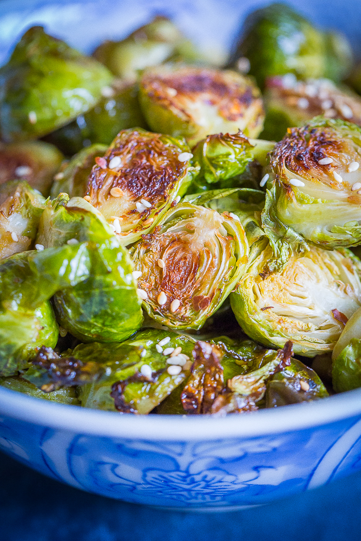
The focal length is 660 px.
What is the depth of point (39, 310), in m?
0.148
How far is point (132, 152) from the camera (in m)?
0.174
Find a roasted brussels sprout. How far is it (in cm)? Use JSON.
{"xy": [104, 279], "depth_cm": 14.4}
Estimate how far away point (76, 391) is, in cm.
15.7
